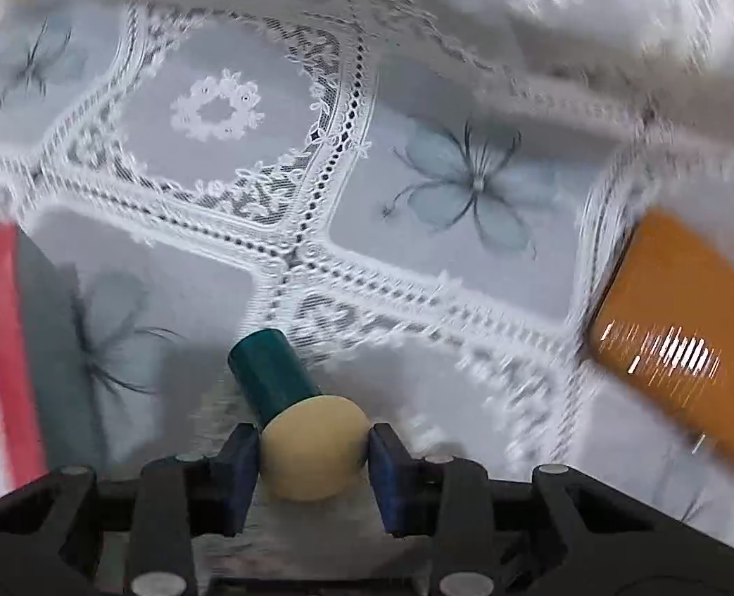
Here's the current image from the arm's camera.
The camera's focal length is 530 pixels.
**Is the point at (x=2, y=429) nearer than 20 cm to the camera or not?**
Yes.

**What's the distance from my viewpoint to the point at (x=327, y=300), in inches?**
7 in.

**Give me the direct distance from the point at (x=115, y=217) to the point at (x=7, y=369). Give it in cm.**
9 cm.

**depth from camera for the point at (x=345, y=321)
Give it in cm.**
18 cm.

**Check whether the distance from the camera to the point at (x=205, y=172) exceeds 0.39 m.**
No.

